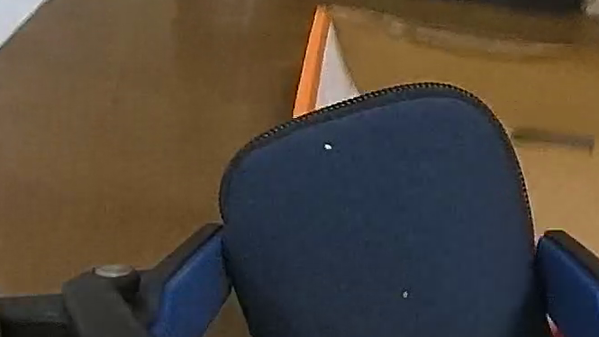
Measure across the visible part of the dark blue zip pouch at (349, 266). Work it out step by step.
Physical span ≈ 6.2 cm
Edges: (233, 290), (533, 230)
Span in the image = √((533 − 233)² + (290 − 230)²) = 306 px
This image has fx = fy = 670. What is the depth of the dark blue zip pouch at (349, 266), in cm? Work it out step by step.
Distance = focal length × physical span ÷ span in the image = 670 × 6.2 ÷ 306 = 13.6 cm
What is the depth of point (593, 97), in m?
0.454
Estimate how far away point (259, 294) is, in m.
0.128
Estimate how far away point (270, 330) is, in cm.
12.8
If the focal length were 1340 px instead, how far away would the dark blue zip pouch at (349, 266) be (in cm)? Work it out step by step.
Distance = focal length × physical span ÷ span in the image = 1340 × 6.2 ÷ 306 = 27.2 cm
